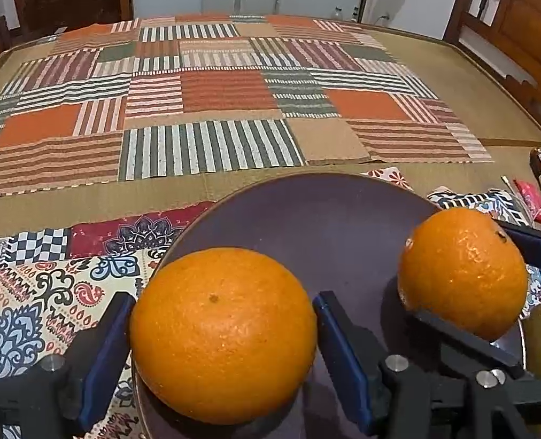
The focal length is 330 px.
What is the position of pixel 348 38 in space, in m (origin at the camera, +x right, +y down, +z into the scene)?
(0.279, -0.599, 0.964)

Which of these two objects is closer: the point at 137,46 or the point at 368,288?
the point at 368,288

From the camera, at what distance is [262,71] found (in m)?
0.702

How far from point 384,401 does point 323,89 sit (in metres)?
0.710

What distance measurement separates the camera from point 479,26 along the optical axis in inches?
41.97

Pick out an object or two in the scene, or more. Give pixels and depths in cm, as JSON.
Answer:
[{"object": "dark plate", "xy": [311, 217], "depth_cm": 17.8}, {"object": "striped patchwork mat", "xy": [203, 115], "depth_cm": 56.6}]

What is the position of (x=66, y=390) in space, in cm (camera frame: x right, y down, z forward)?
(-4.7, 4.2, 5.9)

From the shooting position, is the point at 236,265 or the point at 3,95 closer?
the point at 236,265

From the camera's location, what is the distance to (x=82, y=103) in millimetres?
557

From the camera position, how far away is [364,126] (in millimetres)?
618

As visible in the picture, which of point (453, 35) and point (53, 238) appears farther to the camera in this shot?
point (453, 35)

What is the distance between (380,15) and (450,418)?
2226 millimetres

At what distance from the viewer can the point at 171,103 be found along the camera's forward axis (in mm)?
579

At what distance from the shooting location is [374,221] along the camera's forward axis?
18.2 centimetres

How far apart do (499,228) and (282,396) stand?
111mm

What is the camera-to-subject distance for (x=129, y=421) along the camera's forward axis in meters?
0.115

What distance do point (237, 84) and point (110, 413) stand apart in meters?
0.653

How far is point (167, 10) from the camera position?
1.549 m
